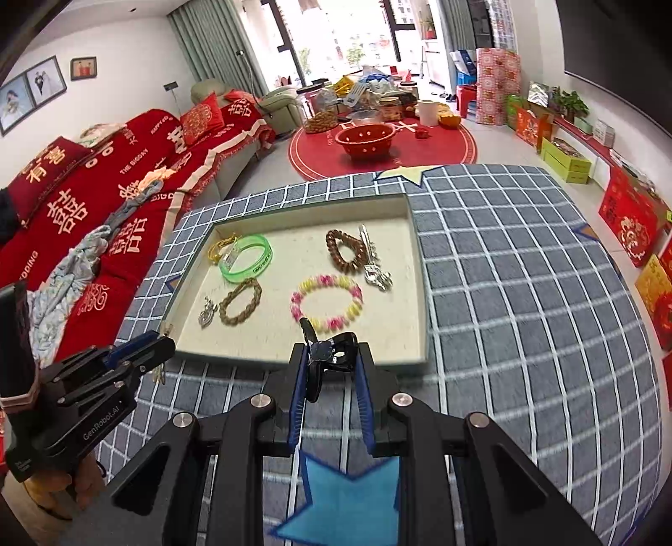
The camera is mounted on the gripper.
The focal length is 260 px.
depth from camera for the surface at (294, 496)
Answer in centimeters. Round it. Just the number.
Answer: 16
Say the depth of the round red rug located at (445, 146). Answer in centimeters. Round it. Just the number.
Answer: 66
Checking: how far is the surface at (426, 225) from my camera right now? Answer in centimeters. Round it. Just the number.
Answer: 30
